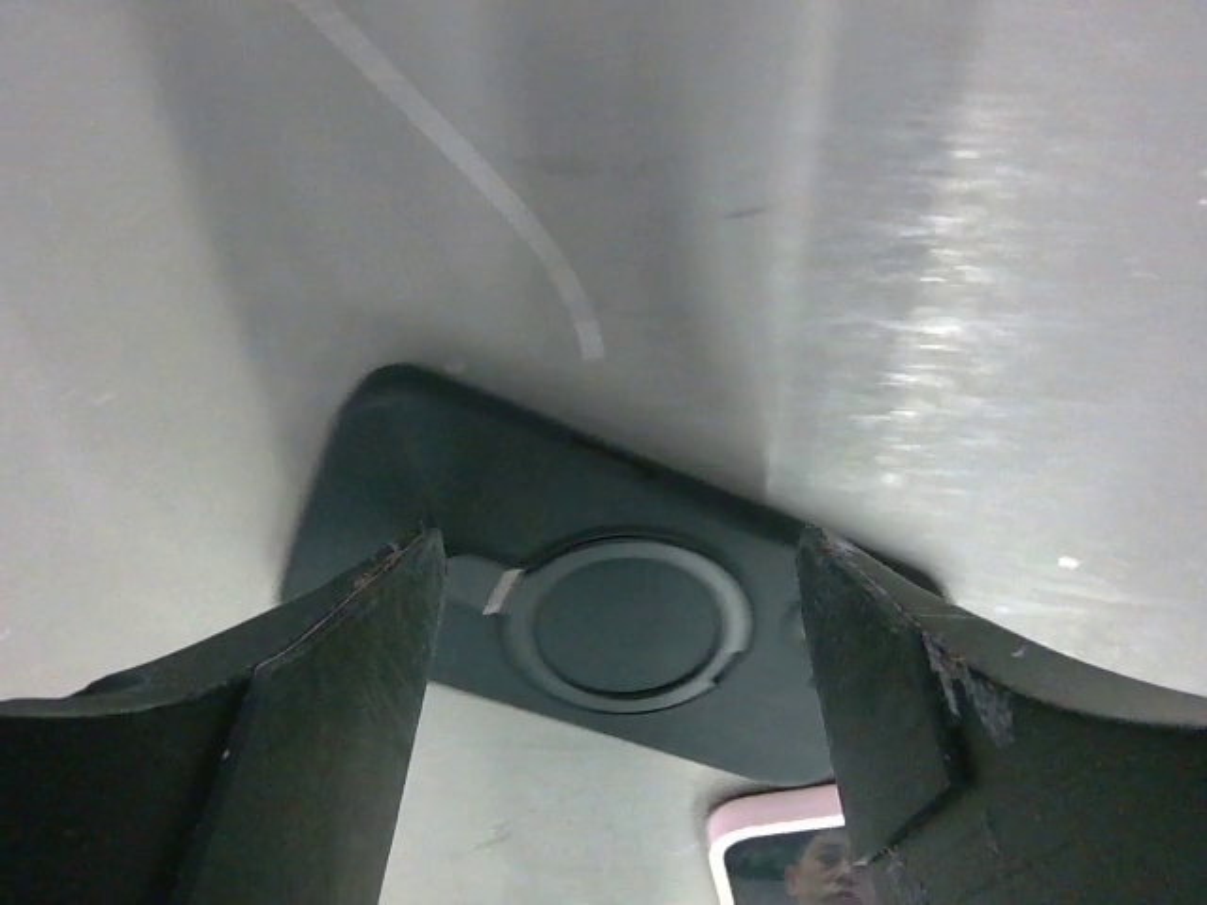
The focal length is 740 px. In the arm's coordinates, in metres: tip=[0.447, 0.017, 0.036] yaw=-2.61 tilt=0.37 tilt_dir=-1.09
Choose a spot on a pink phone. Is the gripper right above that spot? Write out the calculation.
Pink phone: at (777, 843)
Where the gripper would land: (617, 528)
Offset right in the picture ≈ 0.046 m
Offset up in the picture ≈ -0.117 m
Picture right, in the arm's axes = (cos(yaw), sin(yaw)) = (cos(-2.61), sin(-2.61)) = (-0.862, -0.507)
Picture up, in the arm's axes = (-sin(yaw), cos(yaw)) = (0.507, -0.862)
Move = offset right × picture right + offset up × picture up = 0.046 × (-0.862, -0.507) + (-0.117) × (0.507, -0.862) = (-0.099, 0.078) m
Target = tip + move = (0.447, 0.017) + (-0.099, 0.078) = (0.348, 0.095) m
Distance to move = √((-0.099)² + 0.078²) = 0.126 m
Lined up (within 0.02 m)? 0.126 ≥ 0.02, so no
